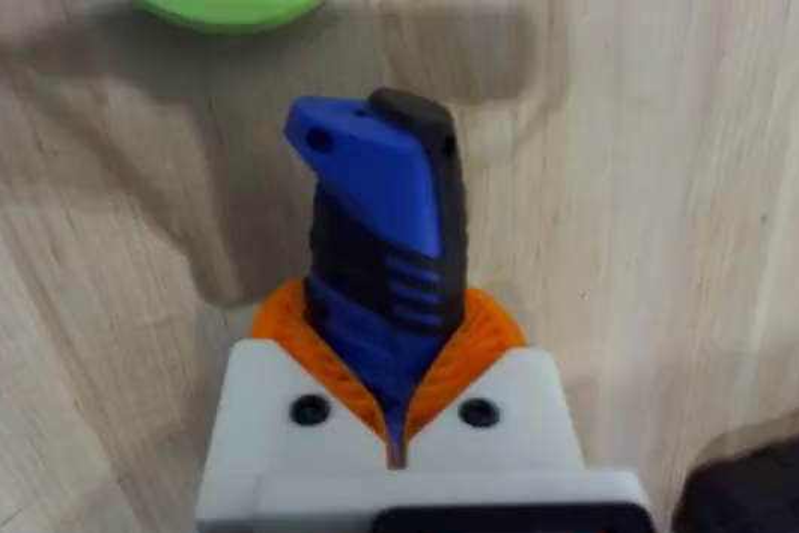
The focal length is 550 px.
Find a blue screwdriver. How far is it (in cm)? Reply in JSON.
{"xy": [381, 226], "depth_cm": 15.0}
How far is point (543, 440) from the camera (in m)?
0.132
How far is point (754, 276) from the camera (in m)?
0.287
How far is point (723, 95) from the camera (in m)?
0.237
